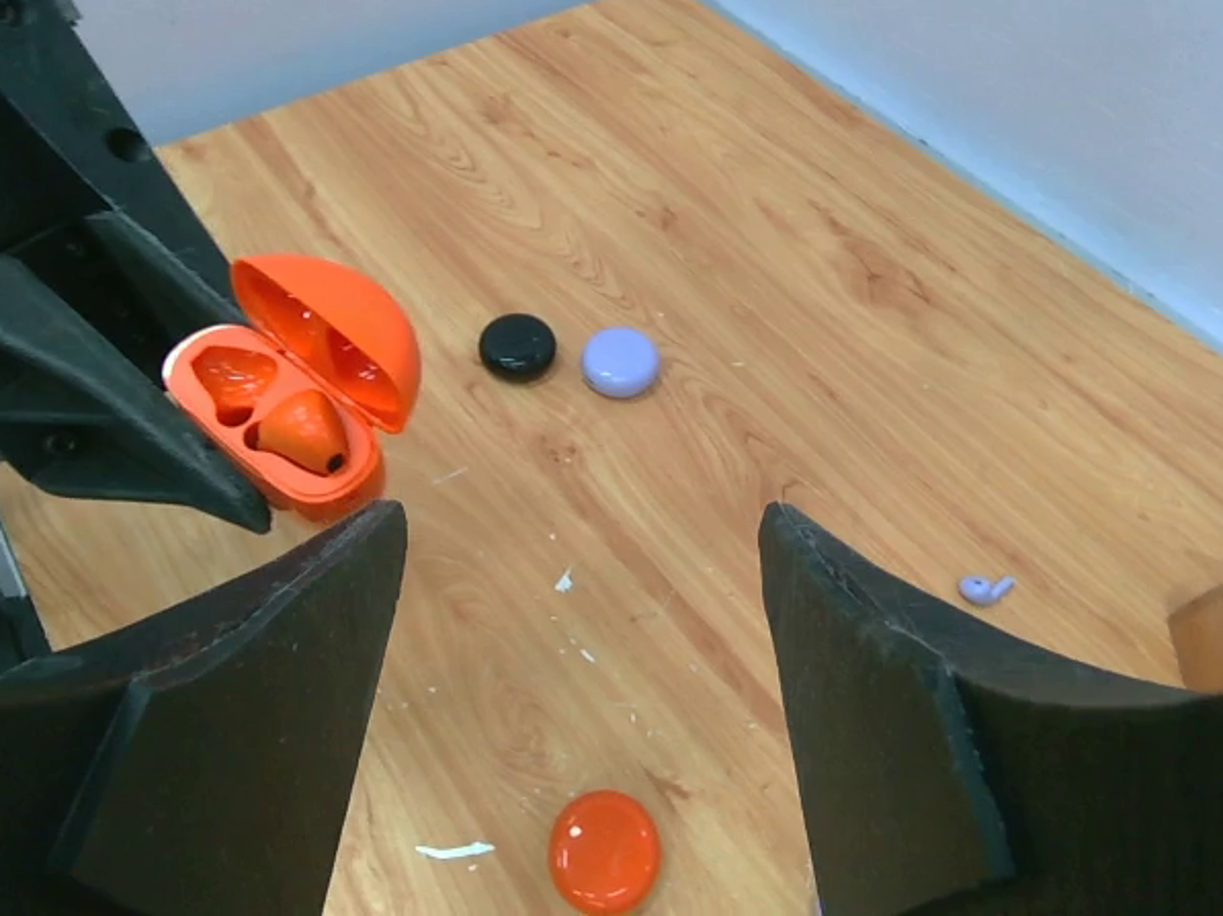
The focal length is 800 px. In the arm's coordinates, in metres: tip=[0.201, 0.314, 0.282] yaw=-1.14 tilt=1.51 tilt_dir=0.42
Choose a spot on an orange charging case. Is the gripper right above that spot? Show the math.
Orange charging case: at (330, 337)
Spot straight below the gripper: (554, 815)
Offset right in the picture ≈ -0.048 m
Offset up in the picture ≈ 0.029 m
Picture right, in the arm's axes = (cos(yaw), sin(yaw)) = (cos(-1.14), sin(-1.14)) = (0.418, -0.909)
Picture up, in the arm's axes = (-sin(yaw), cos(yaw)) = (0.909, 0.418)
Move = offset right × picture right + offset up × picture up = -0.048 × (0.418, -0.909) + 0.029 × (0.909, 0.418) = (0.006, 0.056) m
Target = tip + move = (0.201, 0.314) + (0.006, 0.056) = (0.207, 0.370) m
Distance to move = √(0.006² + 0.056²) = 0.056 m
Lined up (within 0.02 m)? 0.056 ≥ 0.02, so no
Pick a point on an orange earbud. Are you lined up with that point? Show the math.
Orange earbud: at (304, 433)
Spot straight below the gripper: (554, 815)
Offset right in the picture ≈ -0.051 m
Offset up in the picture ≈ 0.011 m
Picture right, in the arm's axes = (cos(yaw), sin(yaw)) = (cos(-1.14), sin(-1.14)) = (0.418, -0.909)
Picture up, in the arm's axes = (-sin(yaw), cos(yaw)) = (0.909, 0.418)
Move = offset right × picture right + offset up × picture up = -0.051 × (0.418, -0.909) + 0.011 × (0.909, 0.418) = (-0.011, 0.051) m
Target = tip + move = (0.201, 0.314) + (-0.011, 0.051) = (0.190, 0.365) m
Distance to move = √((-0.011)² + 0.051²) = 0.052 m
Lined up (within 0.02 m)? 0.052 ≥ 0.02, so no
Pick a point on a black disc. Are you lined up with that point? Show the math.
Black disc: at (519, 343)
Spot straight below the gripper: (554, 815)
Offset right in the picture ≈ -0.034 m
Offset up in the picture ≈ 0.266 m
Picture right, in the arm's axes = (cos(yaw), sin(yaw)) = (cos(-1.14), sin(-1.14)) = (0.418, -0.909)
Picture up, in the arm's axes = (-sin(yaw), cos(yaw)) = (0.909, 0.418)
Move = offset right × picture right + offset up × picture up = -0.034 × (0.418, -0.909) + 0.266 × (0.909, 0.418) = (0.228, 0.142) m
Target = tip + move = (0.201, 0.314) + (0.228, 0.142) = (0.429, 0.456) m
Distance to move = √(0.228² + 0.142²) = 0.269 m
Lined up (within 0.02 m)? 0.269 ≥ 0.02, so no
